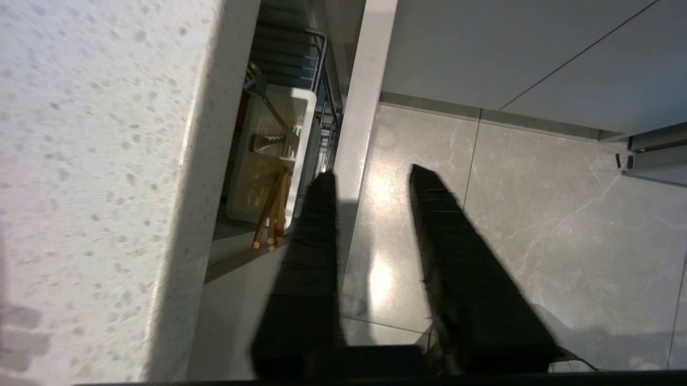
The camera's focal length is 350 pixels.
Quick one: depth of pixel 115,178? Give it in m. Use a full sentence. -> From the viewpoint of this photo, pixel 115,178 is 0.140m away.
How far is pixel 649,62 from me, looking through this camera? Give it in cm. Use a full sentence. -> The distance between the lens and pixel 649,62 is 52.8cm.
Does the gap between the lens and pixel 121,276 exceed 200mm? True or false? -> False.
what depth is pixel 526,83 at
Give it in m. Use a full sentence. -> From the lens, pixel 526,83 is about 0.674m away.
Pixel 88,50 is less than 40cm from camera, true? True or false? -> True.
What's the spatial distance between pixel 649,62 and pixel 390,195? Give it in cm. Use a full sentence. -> The distance of pixel 649,62 from pixel 390,195 is about 57.6cm.
